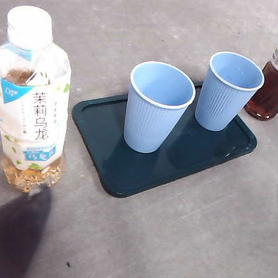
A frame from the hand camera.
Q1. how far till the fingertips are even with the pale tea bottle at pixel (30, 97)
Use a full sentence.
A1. For the fingertips to be even with the pale tea bottle at pixel (30, 97), the arm must advance 0.14 m.

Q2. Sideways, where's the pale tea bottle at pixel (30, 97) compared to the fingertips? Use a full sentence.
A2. I need to move sideways to line up with the pale tea bottle at pixel (30, 97), and the move is 0.11 m left.

